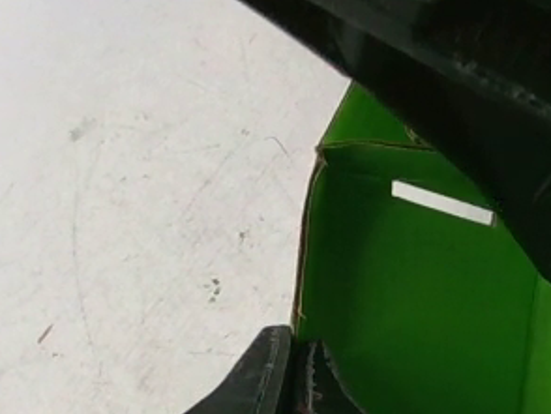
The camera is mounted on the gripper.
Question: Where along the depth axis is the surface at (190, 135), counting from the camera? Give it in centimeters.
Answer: approx. 38.4 centimeters

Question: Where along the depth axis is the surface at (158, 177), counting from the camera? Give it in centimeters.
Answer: approx. 38.4 centimeters

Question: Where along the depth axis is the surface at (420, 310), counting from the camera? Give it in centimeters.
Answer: approx. 15.8 centimeters

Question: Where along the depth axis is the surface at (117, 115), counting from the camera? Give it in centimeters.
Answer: approx. 43.4 centimeters

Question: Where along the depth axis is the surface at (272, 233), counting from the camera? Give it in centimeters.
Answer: approx. 31.7 centimeters

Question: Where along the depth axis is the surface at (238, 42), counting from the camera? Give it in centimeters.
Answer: approx. 39.6 centimeters

